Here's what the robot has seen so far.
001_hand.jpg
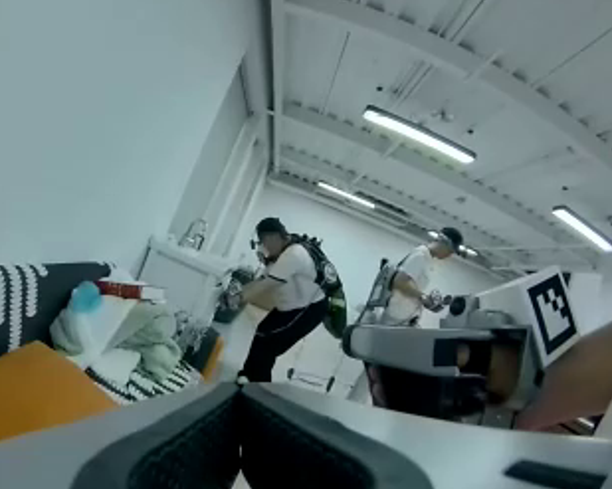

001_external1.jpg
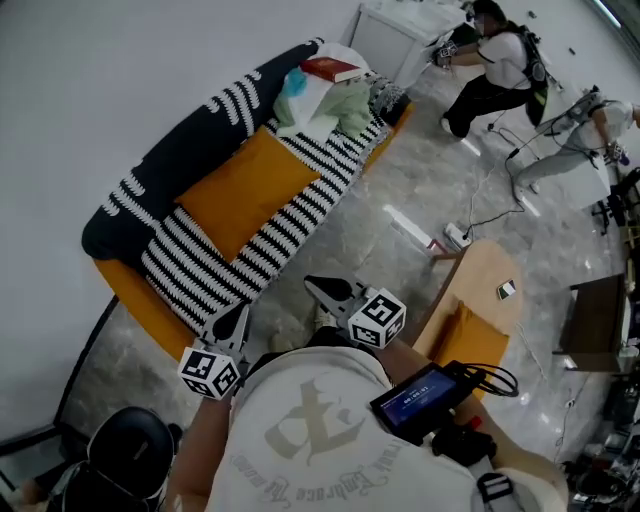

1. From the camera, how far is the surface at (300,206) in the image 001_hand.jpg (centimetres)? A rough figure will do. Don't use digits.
four hundred eighty-six centimetres
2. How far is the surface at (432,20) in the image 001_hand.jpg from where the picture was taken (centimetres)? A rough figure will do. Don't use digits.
one hundred eighty-five centimetres
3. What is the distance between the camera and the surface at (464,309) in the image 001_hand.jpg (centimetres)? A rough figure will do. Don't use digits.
twenty-six centimetres
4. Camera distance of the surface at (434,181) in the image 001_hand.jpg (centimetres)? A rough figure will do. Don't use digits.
four hundred thirty-one centimetres
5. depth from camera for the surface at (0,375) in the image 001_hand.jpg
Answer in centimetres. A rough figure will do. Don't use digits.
thirty-nine centimetres
